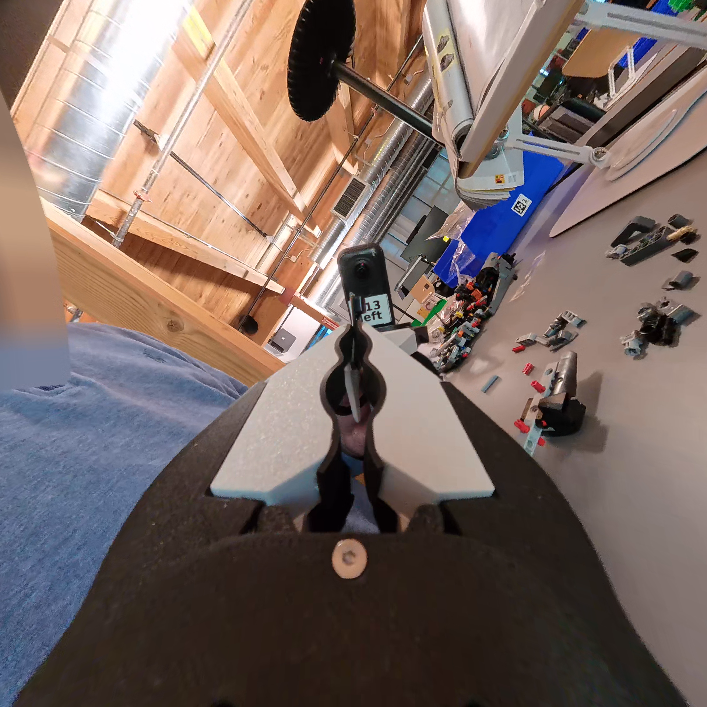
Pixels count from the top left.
- What depth does the camera see the stand at pixel (x=478, y=115) at?
- 355 millimeters
- How far is the partly built model at pixel (x=554, y=405) from where the picture was taken?
- 177 millimeters
- Could you check if the surface at (x=288, y=136) is closer to the camera than 2400 millimeters? Answer yes or no.
- no
- Determine the distance from the stand at pixel (x=478, y=115) to the partly built model at pixel (x=554, y=405).
- 364 millimeters
- Quick one: depth of the surface at (x=272, y=138)?
- 3492 millimeters
